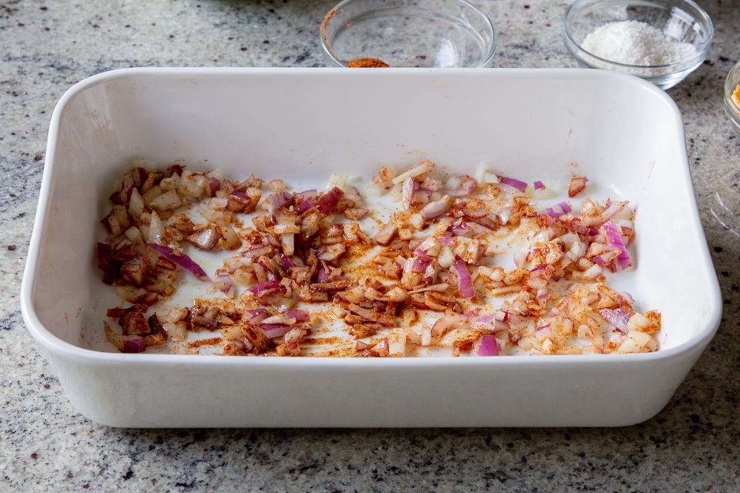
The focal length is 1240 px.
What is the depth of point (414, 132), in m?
0.599
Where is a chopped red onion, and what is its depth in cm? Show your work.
Location: (180, 260)
Endpoints: (147, 243), (207, 277)
Apparent span = sqrt((207 - 147)^2 + (277 - 243)^2) = 69 px
True span ≈ 3.1 cm
Depth = focal length * true span / apparent span = 1240 * 3.1 / 69 = 55.7 cm
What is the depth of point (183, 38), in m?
0.705
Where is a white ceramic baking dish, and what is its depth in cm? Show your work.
Location: (358, 145)
Endpoints: (32, 239), (705, 244)
Apparent span = sqrt((705 - 32)^2 + (244 - 239)^2) = 673 px
True span ≈ 30.4 cm
Depth = focal length * true span / apparent span = 1240 * 30.4 / 673 = 56.0 cm
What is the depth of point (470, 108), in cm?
59.1
